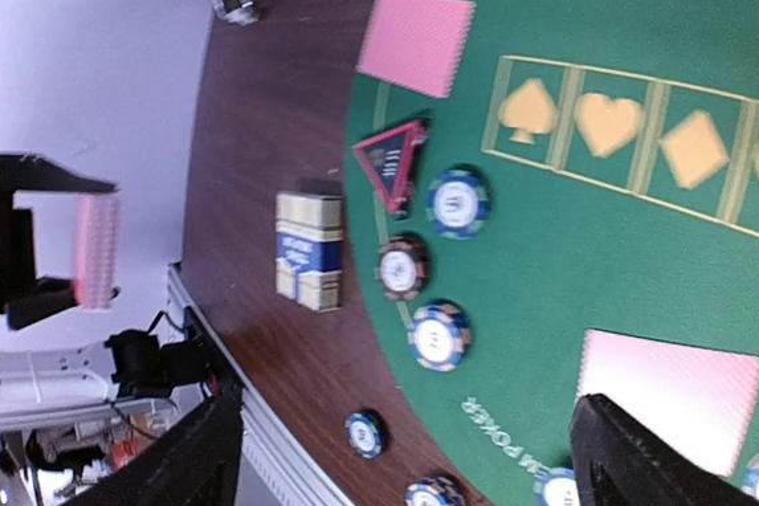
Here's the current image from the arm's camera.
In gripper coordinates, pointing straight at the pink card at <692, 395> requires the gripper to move down.
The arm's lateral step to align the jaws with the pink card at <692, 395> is 133 mm right.
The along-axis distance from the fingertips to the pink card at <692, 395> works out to 48 mm.
